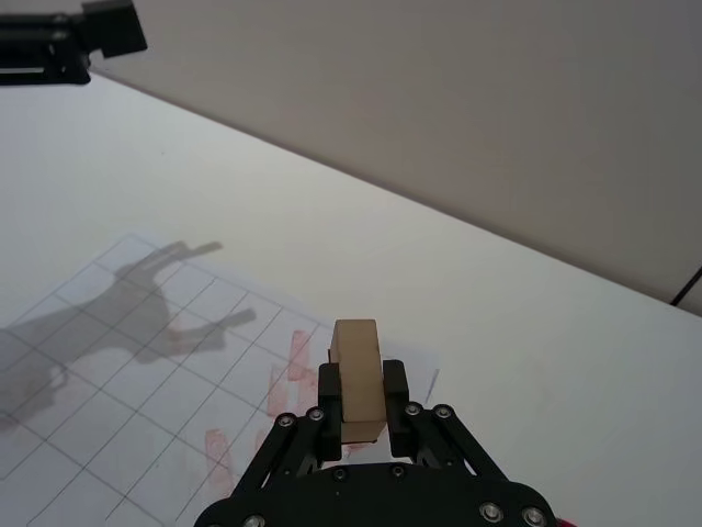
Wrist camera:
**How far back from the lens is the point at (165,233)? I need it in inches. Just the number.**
14.3

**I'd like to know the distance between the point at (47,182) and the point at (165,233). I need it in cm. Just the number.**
14.1

